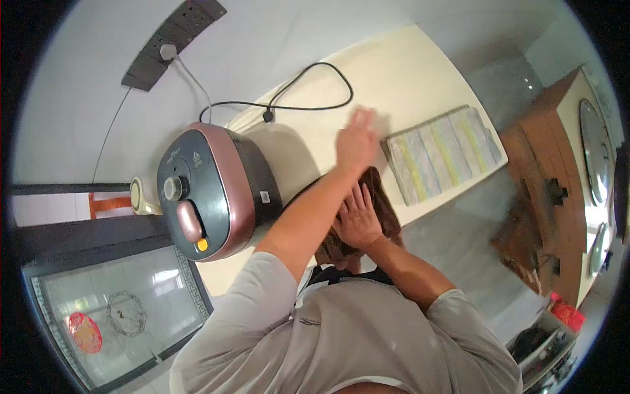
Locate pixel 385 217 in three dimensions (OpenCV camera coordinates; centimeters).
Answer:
(16.4, 6.4, 50.2)

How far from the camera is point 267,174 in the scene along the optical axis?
0.536 meters

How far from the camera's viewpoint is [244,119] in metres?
0.620

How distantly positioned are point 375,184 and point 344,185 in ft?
0.382

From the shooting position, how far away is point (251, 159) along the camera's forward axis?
52.6cm

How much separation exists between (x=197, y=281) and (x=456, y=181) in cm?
228.2

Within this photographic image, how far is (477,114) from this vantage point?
1.369 feet

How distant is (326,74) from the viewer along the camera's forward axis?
530 millimetres

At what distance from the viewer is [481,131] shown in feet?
1.375

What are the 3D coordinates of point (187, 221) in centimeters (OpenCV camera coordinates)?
(-28.4, 6.2, 35.6)

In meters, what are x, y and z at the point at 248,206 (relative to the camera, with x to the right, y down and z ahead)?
(-0.147, 0.029, 0.387)

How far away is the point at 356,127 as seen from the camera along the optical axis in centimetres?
44.0

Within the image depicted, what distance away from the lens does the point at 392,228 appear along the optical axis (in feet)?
1.648

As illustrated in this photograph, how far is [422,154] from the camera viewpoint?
47.0 centimetres
